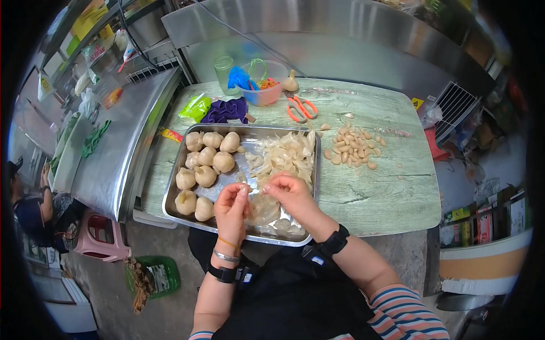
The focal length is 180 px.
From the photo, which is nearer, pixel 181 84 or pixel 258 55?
pixel 258 55

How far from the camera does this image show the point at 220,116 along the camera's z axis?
49.7 centimetres

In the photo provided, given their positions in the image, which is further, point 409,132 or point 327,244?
point 409,132

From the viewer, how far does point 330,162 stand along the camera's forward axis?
451 mm

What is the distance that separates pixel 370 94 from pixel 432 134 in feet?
1.802

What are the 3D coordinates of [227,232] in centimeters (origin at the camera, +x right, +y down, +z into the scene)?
(-9.0, 12.2, 31.1)

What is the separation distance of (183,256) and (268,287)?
0.760 m

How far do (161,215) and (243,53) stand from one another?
2.018 feet

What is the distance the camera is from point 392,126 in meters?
0.486

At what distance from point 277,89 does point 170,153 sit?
41.2 centimetres

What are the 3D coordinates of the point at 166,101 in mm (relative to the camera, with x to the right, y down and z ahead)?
(-389, -245, 509)

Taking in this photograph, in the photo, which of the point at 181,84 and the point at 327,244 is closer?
the point at 327,244

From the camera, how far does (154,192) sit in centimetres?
45.1

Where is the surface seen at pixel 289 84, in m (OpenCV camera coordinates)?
(0.050, -0.276, 0.522)

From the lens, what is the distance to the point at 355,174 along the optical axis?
435 mm

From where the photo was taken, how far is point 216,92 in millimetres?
586

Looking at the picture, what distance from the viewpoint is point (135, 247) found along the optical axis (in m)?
0.835

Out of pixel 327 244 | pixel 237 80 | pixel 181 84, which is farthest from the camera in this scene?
pixel 181 84

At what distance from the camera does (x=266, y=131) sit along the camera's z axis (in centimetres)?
49.2

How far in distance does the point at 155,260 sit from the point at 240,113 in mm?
891

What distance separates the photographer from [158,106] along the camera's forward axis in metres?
0.470

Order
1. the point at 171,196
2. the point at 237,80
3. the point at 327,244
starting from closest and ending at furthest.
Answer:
the point at 327,244 → the point at 171,196 → the point at 237,80

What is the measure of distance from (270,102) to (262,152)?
0.621ft
